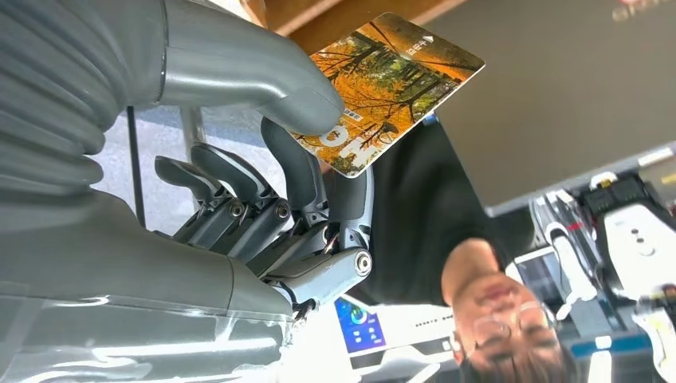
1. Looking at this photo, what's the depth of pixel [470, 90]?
25.8 cm
